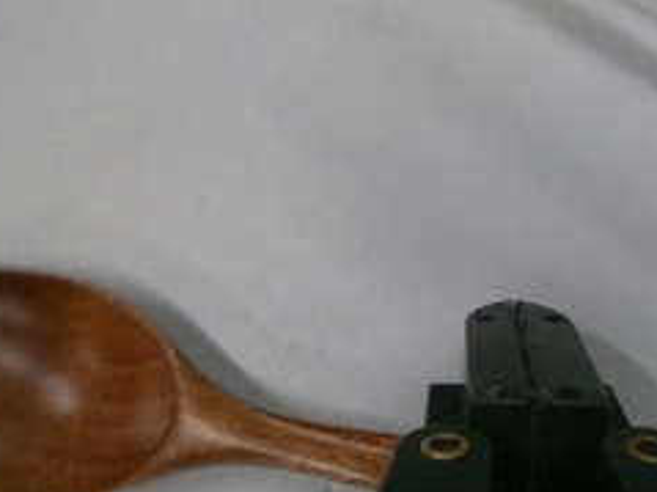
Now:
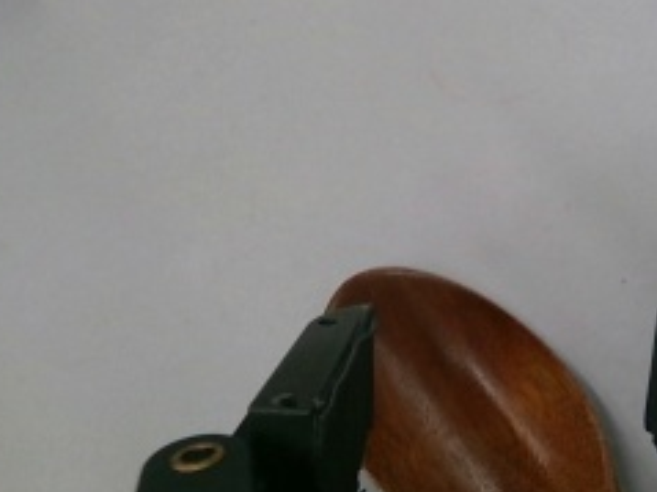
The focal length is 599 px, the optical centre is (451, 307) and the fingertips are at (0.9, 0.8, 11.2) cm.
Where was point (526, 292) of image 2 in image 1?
[100, 233]
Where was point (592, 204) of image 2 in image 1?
[164, 126]
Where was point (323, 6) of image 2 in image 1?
out of view
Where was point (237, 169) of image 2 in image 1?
out of view
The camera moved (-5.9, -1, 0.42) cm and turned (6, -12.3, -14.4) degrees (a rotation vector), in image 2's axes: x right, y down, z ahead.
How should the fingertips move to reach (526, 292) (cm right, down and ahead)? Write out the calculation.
Match in image 1: (100, 233)
Lens distortion: small
Without the rotation = (100, 233) rotated by (-6, 12.3, 14.4) degrees = (276, 238)
Parallax in x = 276 - 526 = -250 px
Pixels from centre = 276 - 451 = -175 px
Depth = (focal length × move right - pixels from centre × move ahead) / parallax = (599 × (-5.9) - (-175) × 0.42) / (-250) = (-3534.1 - (-73.5)) / (-250) = -3460.6 / (-250) = 13.8 cm
Right of the camera = (x - centre x) × depth / focal length = (526 - 451) × 13.8 / 599 = 1.7 cm
Down from the camera = (y - centre y) × depth / focal length = (292 - 307) × 13.8 / 599 = -0.3 cm
From the fingertips = (right, down, depth) - fingertips = (1.7, -0.3, 13.8) - (0.9, 0.8, 11.2) = (0.8, -1.1, 2.6) cm
Between the fingers? no
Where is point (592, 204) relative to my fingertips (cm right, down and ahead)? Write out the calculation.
Match in image 1: (164, 126)
Lens distortion: small
Without the rotation = (164, 126) rotated by (-6, 12.3, 14.4) degrees = (354, 158)
Parallax in x = 354 - 592 = -238 px
Pixels from centre = 354 - 451 = -97 px
Depth = (focal length × move right - pixels from centre × move ahead) / parallax = (599 × (-5.9) - (-97) × 0.42) / (-238) = (-3534.1 - (-40.74)) / (-238) = -3493.36 / (-238) = 14.7 cm
Right of the camera = (x - centre x) × depth / focal length = (592 - 451) × 14.7 / 599 = 3.5 cm
Down from the camera = (y - centre y) × depth / focal length = (204 - 307) × 14.7 / 599 = -2.5 cm
From the fingertips = (right, down, depth) - fingertips = (3.5, -2.5, 14.7) - (0.9, 0.8, 11.2) = (2.6, -3.3, 3.5) cm
Between the fingers? no
